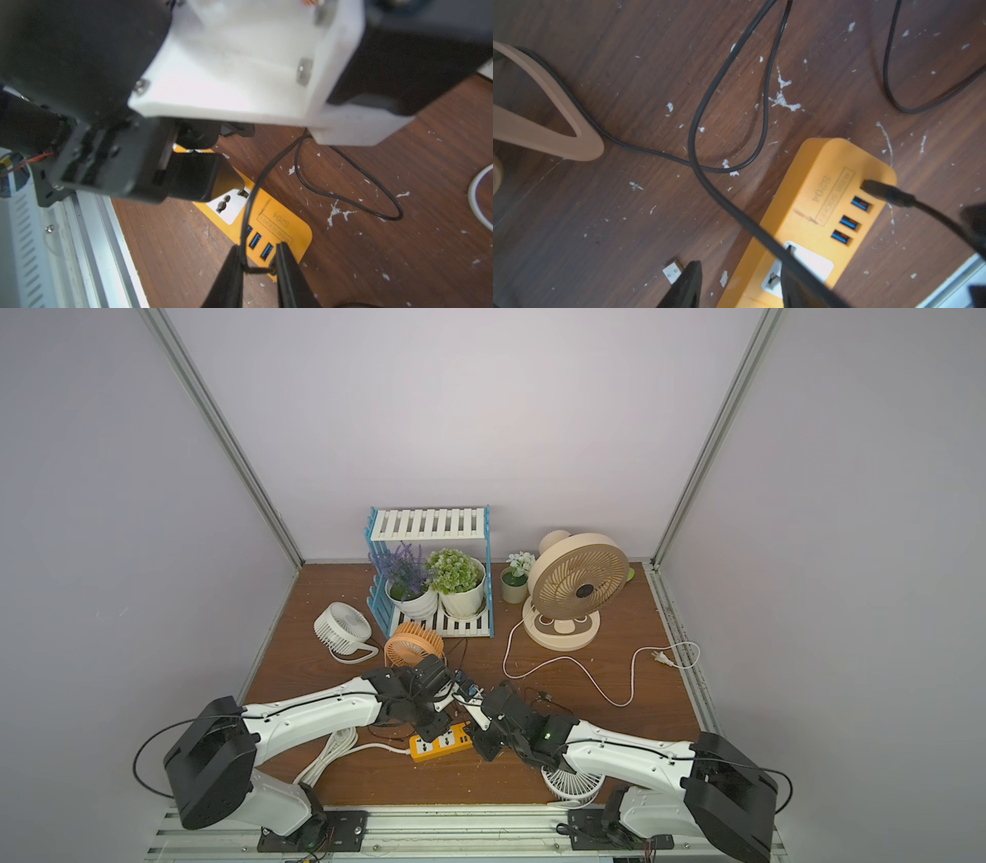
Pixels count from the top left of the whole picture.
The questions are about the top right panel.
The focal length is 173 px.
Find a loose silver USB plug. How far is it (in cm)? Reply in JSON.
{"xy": [673, 271], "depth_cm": 13.2}
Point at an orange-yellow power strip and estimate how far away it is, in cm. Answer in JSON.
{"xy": [813, 186], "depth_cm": 10.5}
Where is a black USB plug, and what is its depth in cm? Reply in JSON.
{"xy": [880, 191], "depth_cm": 9.2}
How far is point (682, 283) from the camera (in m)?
0.073
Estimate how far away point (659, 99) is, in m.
0.126
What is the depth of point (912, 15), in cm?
13.0
